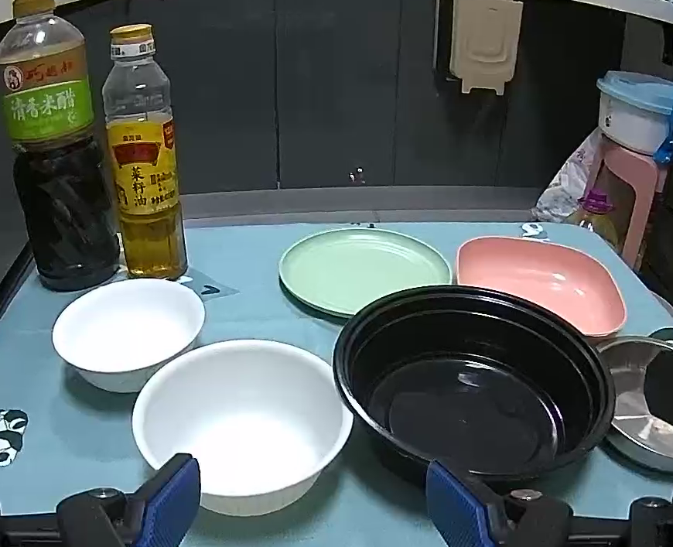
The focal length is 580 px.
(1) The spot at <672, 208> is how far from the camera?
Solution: 105.9 centimeters from the camera.
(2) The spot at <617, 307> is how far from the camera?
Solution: 42.6 centimeters from the camera.
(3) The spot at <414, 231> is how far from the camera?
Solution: 57.5 centimeters from the camera.
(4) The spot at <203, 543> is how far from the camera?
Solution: 27.0 centimeters from the camera.
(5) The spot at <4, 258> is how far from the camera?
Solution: 67.0 centimeters from the camera.
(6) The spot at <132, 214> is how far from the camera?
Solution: 45.2 centimeters from the camera.
